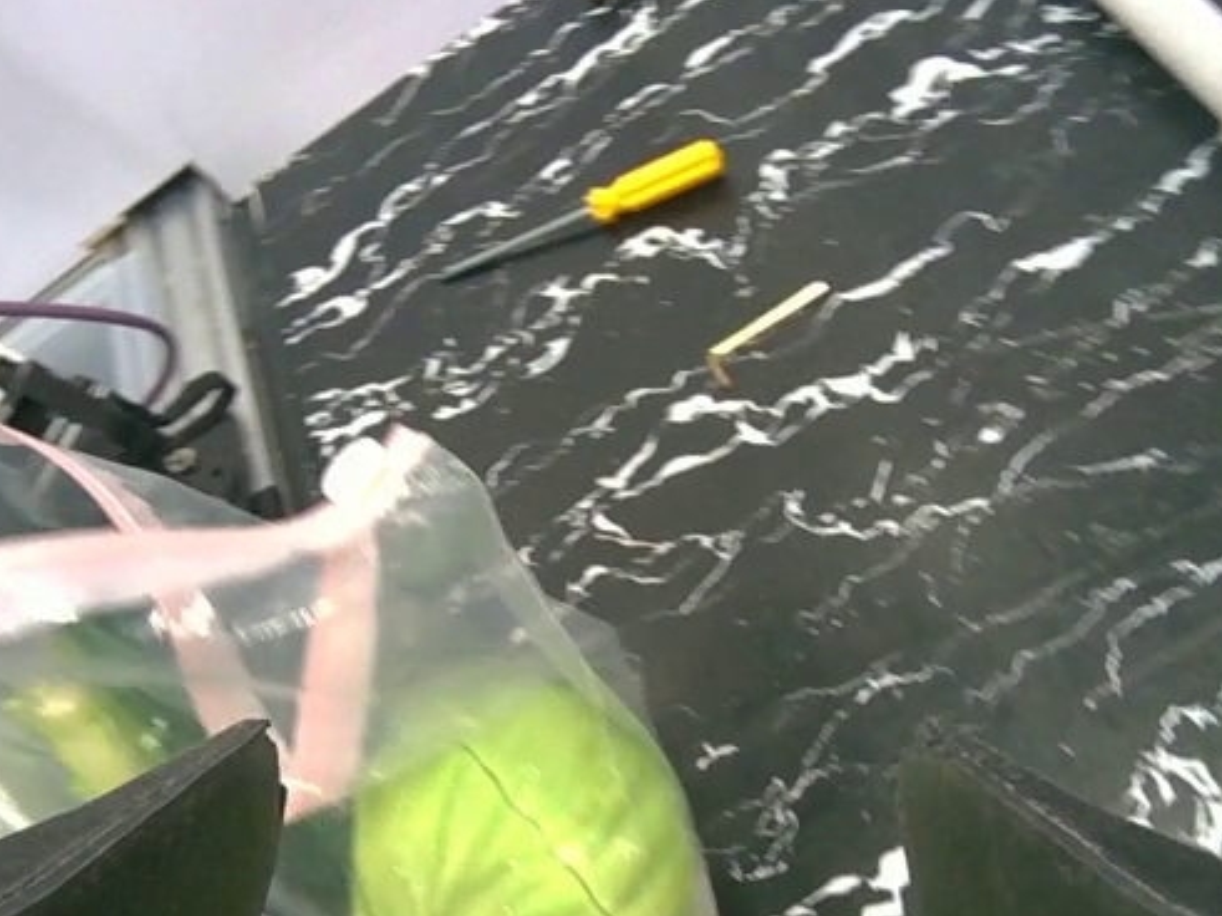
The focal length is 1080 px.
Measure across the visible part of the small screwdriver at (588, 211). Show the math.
True size: about 16.5 cm
Endpoints: (439, 277), (719, 154)
Apparent size = sqrt((719 - 439)^2 + (277 - 154)^2) = 306 px
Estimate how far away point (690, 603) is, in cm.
44.5
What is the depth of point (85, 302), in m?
0.740
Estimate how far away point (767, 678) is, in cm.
41.8
